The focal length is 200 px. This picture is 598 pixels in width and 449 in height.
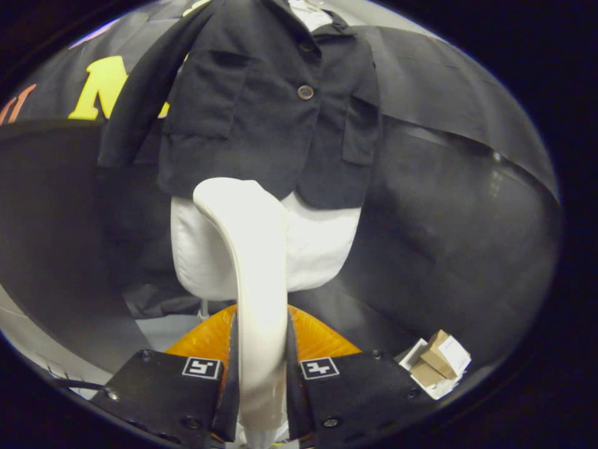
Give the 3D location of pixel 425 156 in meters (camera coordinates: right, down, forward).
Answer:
(0.373, -0.218, 0.453)

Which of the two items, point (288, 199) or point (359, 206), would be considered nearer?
point (288, 199)

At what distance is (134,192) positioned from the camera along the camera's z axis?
48.2cm

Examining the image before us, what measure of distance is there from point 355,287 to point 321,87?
74.7 cm

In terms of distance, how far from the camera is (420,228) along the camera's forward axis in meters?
0.523

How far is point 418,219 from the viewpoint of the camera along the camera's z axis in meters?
0.520

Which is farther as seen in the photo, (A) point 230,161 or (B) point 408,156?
(B) point 408,156

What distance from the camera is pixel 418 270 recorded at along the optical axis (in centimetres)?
55.2

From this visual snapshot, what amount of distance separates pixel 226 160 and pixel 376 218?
539mm

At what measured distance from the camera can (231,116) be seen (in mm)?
190

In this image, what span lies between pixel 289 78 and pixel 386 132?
433 millimetres

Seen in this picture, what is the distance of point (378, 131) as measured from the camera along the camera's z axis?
1.070 ft

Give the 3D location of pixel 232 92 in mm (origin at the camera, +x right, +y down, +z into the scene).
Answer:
(-69, -181, 177)

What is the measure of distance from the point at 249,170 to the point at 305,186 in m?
0.089

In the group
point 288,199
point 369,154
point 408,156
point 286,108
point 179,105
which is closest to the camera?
point 179,105

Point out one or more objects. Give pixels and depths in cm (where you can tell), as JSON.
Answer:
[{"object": "mannequin", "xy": [320, 249], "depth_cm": 34.0}, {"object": "steamer", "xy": [251, 249]}, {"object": "jacket", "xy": [266, 106], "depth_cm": 20.1}]

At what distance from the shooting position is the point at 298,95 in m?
0.214

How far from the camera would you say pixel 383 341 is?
1.965 ft
